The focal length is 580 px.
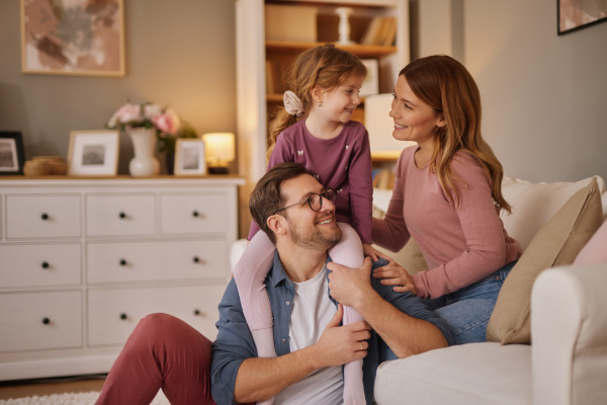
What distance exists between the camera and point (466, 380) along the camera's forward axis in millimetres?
1271

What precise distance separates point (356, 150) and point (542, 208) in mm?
673

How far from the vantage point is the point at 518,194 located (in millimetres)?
2156

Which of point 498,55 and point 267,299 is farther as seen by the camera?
point 498,55

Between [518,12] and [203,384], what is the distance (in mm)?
2399

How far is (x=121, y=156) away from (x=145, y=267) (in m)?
0.87

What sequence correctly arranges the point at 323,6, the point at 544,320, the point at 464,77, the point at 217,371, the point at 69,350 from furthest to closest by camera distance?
the point at 323,6
the point at 69,350
the point at 464,77
the point at 217,371
the point at 544,320

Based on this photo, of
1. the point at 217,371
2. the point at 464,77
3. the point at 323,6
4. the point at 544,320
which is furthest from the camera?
the point at 323,6

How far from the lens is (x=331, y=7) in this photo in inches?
148

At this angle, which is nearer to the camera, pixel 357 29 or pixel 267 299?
pixel 267 299

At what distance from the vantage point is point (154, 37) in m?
3.73

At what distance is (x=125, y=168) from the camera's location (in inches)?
144

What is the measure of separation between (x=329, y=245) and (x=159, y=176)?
181cm

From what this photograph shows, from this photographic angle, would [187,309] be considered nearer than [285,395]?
No

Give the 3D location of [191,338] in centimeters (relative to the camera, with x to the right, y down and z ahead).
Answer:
(-29, 35, 150)

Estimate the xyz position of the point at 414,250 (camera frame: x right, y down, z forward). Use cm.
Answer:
(45, 19, 236)

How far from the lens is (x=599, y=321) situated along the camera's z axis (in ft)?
3.33

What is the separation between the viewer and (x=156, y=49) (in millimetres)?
3736

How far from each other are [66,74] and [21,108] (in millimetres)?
336

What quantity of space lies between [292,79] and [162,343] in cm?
100

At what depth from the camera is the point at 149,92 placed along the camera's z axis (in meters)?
3.73

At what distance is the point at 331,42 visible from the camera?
3873mm

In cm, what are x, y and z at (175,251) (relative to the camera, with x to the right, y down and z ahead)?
(-70, 27, 319)
